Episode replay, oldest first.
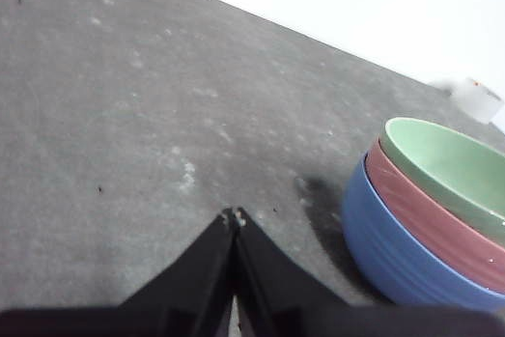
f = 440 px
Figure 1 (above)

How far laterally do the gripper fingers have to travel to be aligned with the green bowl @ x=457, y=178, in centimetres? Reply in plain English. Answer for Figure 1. My estimate is 20.1 centimeters right.
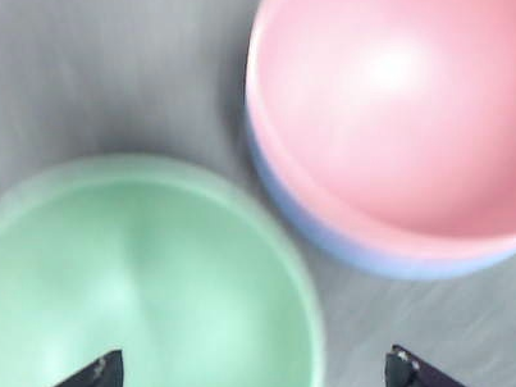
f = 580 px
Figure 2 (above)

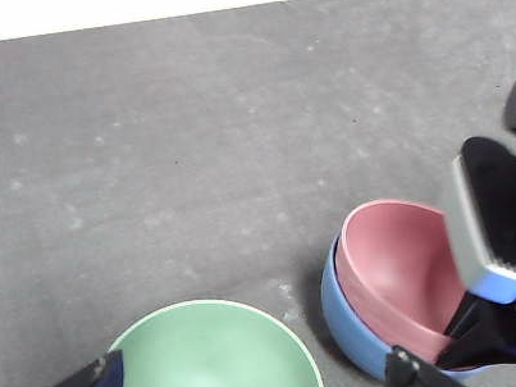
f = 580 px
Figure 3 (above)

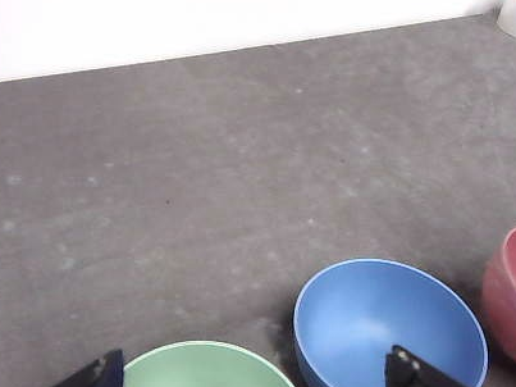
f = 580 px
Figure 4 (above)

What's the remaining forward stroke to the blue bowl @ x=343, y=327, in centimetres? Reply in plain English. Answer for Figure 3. Looks like 26.1 centimeters.
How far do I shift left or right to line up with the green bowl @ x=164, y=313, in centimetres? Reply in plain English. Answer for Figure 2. Around 4.6 centimeters left.
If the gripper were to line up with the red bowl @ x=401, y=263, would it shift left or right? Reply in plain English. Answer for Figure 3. right
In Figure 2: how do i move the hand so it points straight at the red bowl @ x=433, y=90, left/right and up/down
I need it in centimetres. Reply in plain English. Move 9.3 centimeters right and 4.3 centimeters up.
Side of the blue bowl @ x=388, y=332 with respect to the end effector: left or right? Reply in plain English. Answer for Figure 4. Right for the blue bowl @ x=388, y=332.
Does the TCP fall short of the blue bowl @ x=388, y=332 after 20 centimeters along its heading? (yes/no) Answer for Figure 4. Yes
